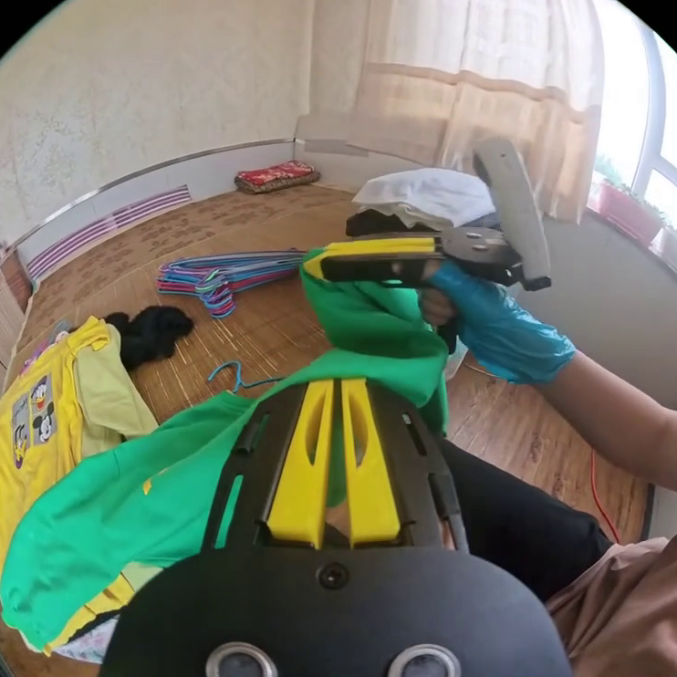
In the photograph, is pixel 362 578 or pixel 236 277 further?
pixel 236 277

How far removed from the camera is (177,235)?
3.483 ft

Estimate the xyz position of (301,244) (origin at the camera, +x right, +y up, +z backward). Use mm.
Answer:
(-134, 348, -914)

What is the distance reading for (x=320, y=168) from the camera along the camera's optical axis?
5.822ft

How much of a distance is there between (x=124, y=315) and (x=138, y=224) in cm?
132.5

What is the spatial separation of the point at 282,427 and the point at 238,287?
0.64 m

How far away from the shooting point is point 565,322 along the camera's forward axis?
1103 millimetres

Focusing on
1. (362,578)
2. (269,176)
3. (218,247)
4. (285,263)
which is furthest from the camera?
(269,176)

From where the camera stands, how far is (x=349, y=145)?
60.71 inches

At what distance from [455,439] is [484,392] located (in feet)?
1.01

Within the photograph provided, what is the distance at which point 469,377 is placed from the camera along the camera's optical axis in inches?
43.34

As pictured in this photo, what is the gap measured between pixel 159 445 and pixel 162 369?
228 mm

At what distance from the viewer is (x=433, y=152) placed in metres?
1.19

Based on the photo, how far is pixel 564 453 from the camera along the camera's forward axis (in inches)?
32.16

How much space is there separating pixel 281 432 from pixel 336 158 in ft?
6.81

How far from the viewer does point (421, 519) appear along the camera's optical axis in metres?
0.06

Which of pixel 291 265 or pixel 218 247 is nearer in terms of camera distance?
pixel 291 265

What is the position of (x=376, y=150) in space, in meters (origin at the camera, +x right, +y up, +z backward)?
(0.235, 1.225, -1.427)

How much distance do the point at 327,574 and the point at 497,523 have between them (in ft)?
1.07

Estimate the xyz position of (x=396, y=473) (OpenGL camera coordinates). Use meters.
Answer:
(0.018, -0.040, -0.069)

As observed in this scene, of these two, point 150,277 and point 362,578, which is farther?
point 150,277

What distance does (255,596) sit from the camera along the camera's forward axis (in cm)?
3.4

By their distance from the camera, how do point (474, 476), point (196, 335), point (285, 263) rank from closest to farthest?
point (474, 476)
point (196, 335)
point (285, 263)
